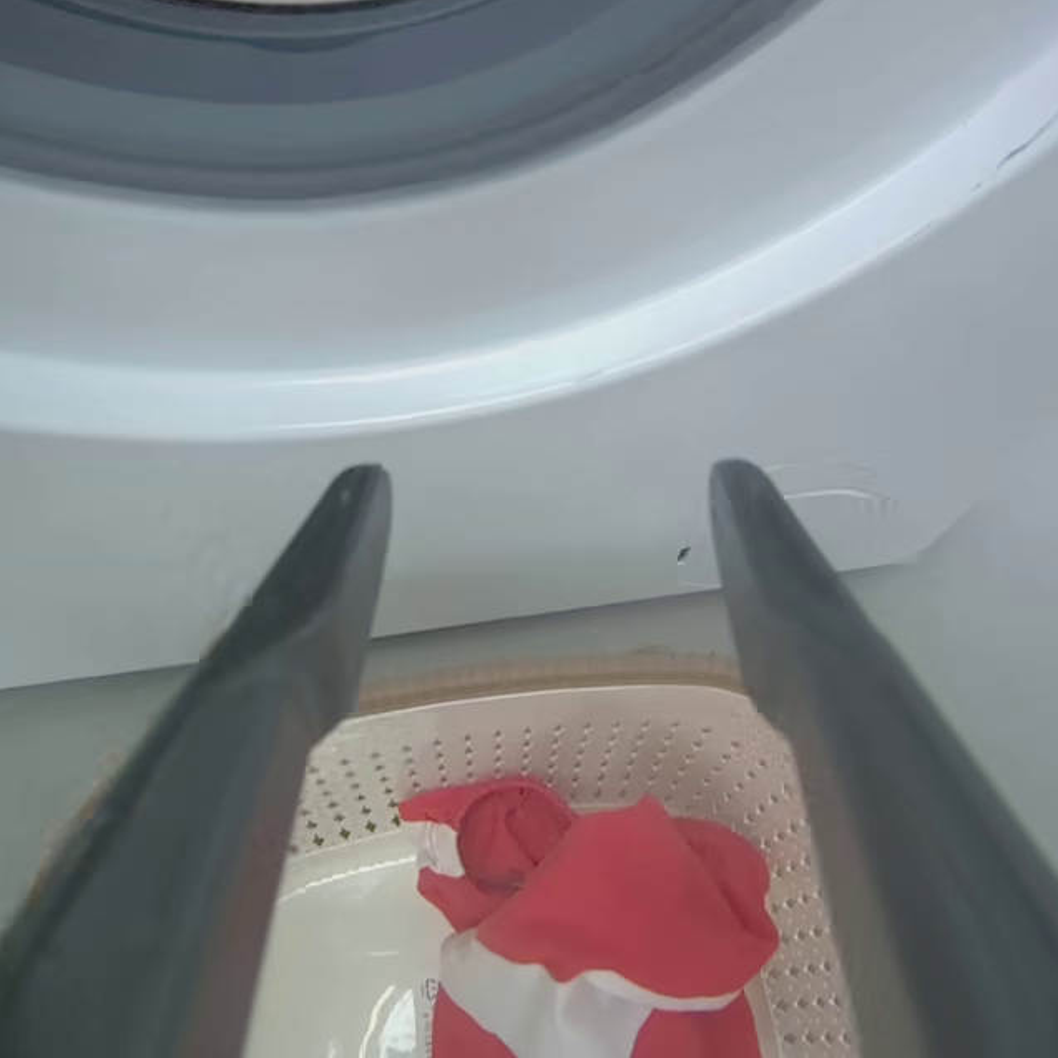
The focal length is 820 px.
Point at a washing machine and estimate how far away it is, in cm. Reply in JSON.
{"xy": [102, 191], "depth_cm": 20.6}
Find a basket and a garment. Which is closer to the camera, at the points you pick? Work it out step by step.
Basket: at (618, 739), depth ≈ 34.2 cm
Garment: at (612, 944), depth ≈ 26.3 cm
Depths: 26.3 < 34.2
Closer: garment
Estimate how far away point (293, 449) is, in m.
0.275
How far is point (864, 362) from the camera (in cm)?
28.7
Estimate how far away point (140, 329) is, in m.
0.245
